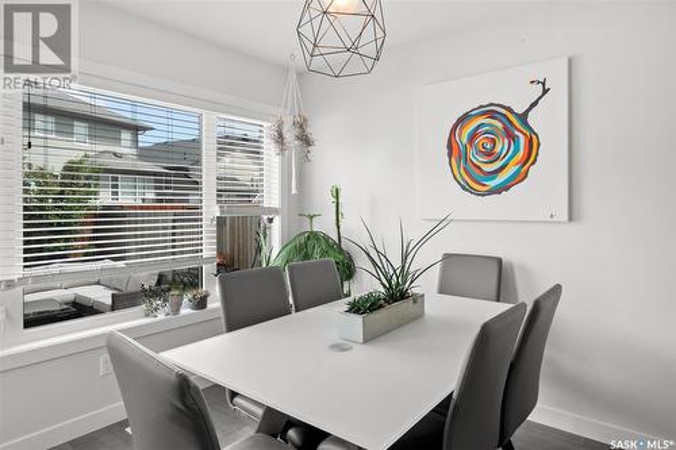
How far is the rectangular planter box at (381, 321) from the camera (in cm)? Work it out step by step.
Endpoints: (338, 330), (424, 310)
Actual size ≈ 38.6 cm
Size in pixels = √((424 - 338)² + (330 - 310)²) = 88 px
Focal length ≈ 430 px
Distance from the camera = focal length · actual size / size in pixels = 430 · 38.6 / 88 = 188.6 cm
